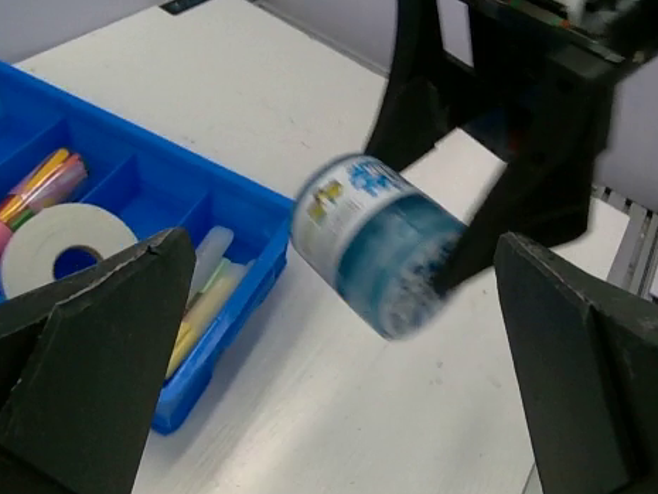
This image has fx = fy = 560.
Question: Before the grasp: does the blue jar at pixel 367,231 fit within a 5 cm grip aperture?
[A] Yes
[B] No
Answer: [B]

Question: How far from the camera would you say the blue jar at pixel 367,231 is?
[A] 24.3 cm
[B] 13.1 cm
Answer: [A]

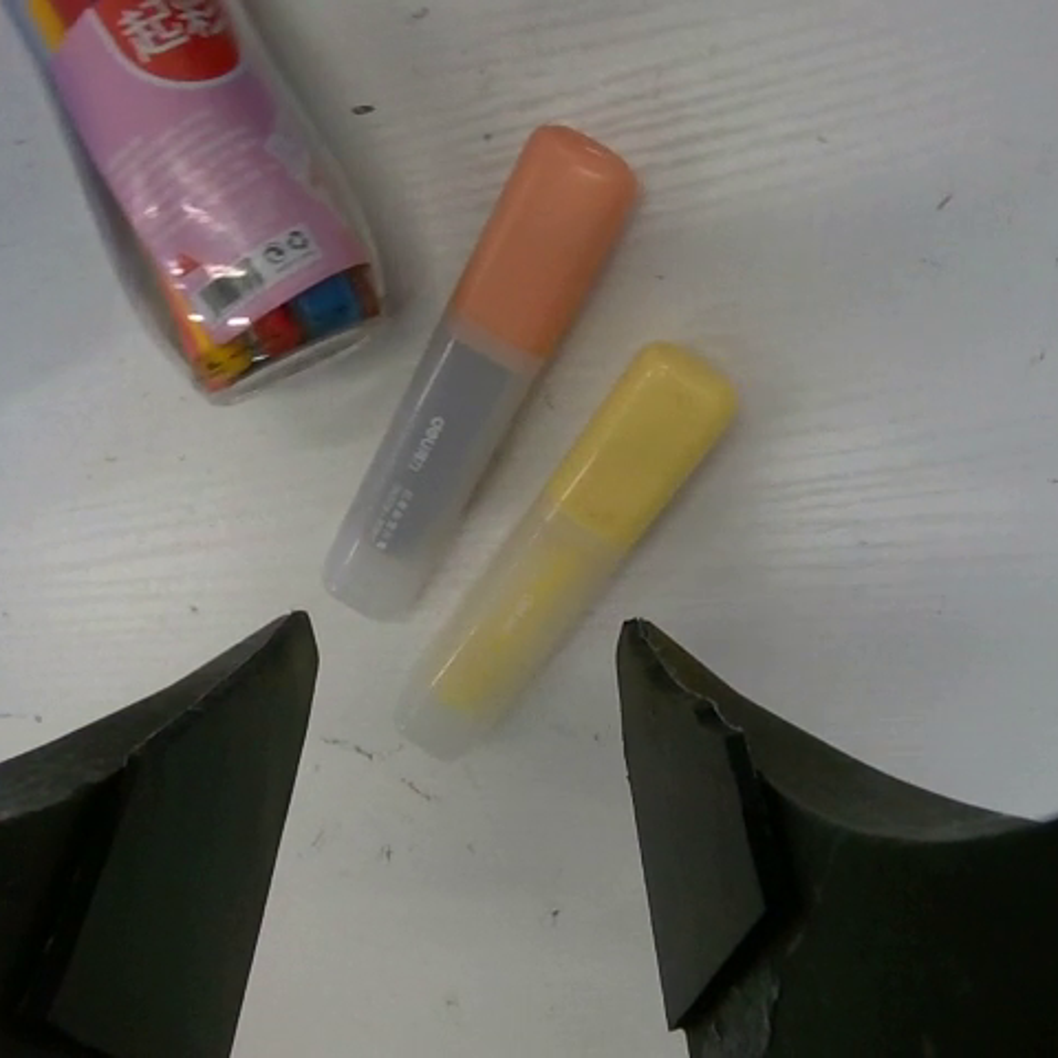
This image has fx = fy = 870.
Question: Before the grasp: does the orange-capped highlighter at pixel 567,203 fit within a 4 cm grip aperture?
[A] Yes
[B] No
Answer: [A]

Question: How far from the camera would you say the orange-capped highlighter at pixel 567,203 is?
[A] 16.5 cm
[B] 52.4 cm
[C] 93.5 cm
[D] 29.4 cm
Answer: [A]

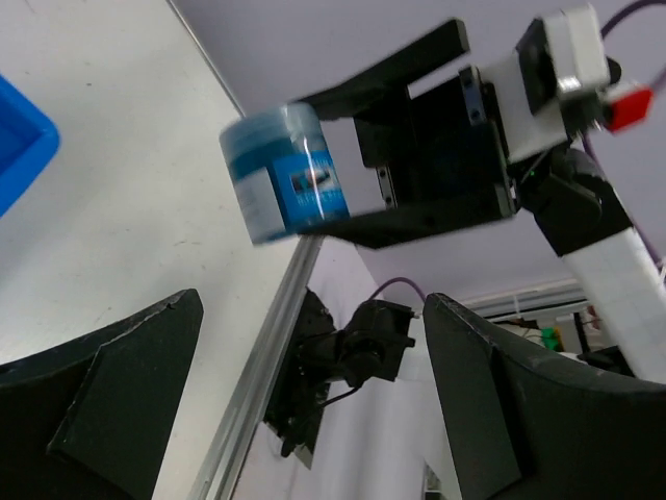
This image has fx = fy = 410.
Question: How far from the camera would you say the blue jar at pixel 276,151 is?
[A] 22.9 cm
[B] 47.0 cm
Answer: [A]

